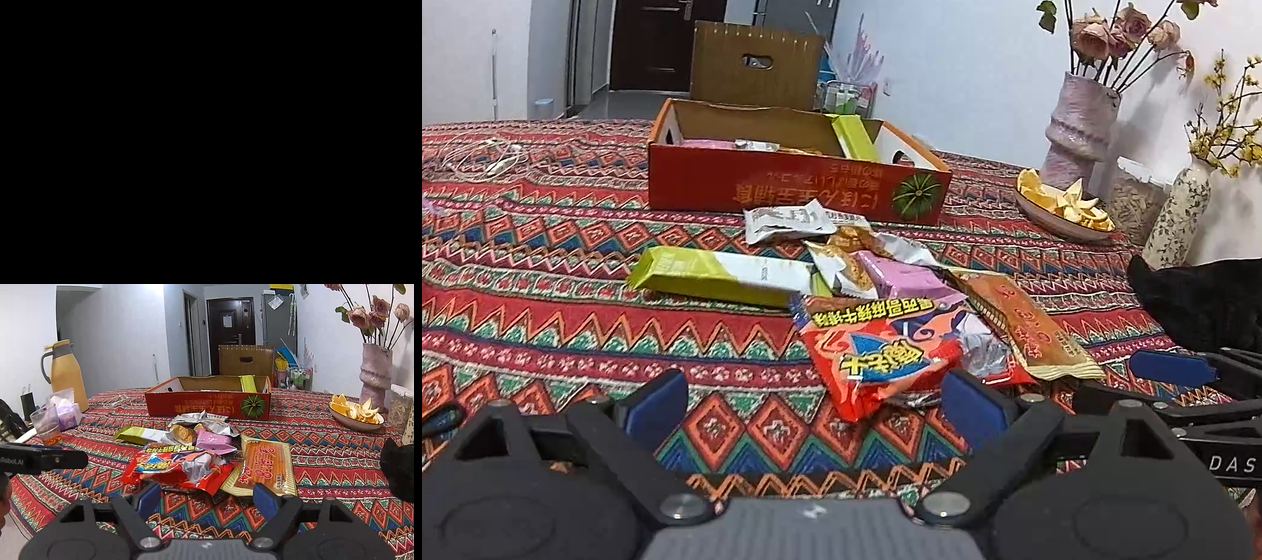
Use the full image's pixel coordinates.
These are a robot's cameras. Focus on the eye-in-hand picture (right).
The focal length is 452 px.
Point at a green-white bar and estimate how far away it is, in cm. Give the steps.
Location: (724, 276)
Opposite edges: (635, 265), (811, 287)
Size in pixels = sqrt((811 - 635)**2 + (287 - 265)**2) = 177 px
Real size ~ 13.1 cm
Depth = focal length * real size / size in pixels = 452 * 13.1 / 177 = 33.5 cm
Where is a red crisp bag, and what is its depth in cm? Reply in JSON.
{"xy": [875, 360], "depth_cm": 26.0}
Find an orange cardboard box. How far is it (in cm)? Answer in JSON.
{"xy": [796, 191], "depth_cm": 46.0}
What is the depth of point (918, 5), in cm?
169.4
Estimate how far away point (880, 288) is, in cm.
35.6
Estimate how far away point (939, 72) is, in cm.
154.0
